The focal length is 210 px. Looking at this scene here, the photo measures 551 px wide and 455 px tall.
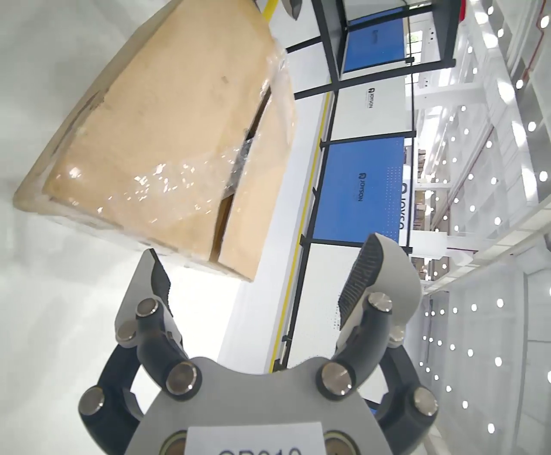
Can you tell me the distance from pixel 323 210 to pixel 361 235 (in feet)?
1.751

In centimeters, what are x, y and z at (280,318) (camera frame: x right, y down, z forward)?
(10.7, 97.1, 223.3)

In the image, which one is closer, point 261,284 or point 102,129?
point 102,129

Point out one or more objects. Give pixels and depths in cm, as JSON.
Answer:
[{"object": "box", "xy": [172, 142], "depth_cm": 18.2}]

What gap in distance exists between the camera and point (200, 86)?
20.2cm

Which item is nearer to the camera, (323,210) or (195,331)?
(195,331)

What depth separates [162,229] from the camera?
0.181 metres

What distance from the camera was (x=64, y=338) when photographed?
250mm

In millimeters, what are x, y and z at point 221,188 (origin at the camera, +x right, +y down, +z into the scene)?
(-56, -42, 236)

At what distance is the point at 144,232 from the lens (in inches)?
6.62

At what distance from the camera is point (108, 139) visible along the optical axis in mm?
142

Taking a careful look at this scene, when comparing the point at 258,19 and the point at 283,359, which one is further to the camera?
the point at 283,359

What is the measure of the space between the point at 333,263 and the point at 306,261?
12.60 inches

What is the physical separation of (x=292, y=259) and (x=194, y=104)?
2.213 meters

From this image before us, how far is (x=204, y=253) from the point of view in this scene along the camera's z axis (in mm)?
221

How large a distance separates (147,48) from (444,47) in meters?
0.785

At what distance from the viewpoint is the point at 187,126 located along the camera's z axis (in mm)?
193

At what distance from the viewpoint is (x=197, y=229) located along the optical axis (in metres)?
0.213
